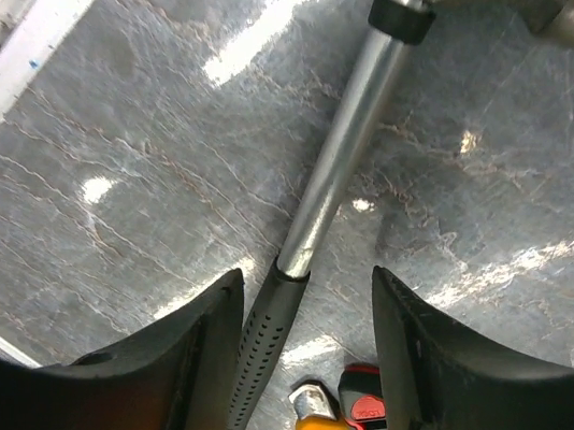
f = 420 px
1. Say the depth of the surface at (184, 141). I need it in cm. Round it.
14 cm.
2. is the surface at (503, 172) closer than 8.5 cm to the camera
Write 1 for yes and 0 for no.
0
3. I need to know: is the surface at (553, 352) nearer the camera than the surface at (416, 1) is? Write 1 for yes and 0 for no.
0
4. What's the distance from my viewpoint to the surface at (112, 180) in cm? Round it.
That's 16 cm.
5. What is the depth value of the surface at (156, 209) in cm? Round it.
Looks like 16 cm.
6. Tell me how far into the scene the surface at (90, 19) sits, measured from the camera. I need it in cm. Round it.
Maybe 13 cm.
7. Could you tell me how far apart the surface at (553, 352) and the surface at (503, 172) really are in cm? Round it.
It comes to 9 cm.
